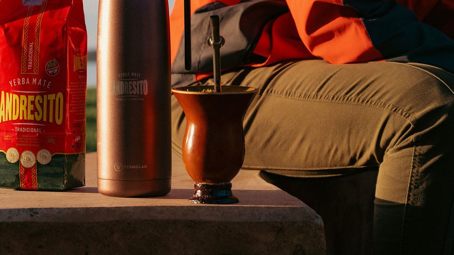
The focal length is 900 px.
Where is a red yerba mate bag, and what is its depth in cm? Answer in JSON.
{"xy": [40, 84], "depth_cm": 109.5}
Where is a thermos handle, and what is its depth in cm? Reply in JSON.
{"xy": [187, 19], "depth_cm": 109.5}
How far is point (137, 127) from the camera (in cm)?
106.2
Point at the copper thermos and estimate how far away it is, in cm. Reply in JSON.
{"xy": [135, 75], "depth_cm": 106.0}
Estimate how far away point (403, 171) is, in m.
1.10
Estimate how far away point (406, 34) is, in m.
1.22
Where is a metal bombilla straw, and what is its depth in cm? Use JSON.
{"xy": [217, 51], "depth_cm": 105.0}
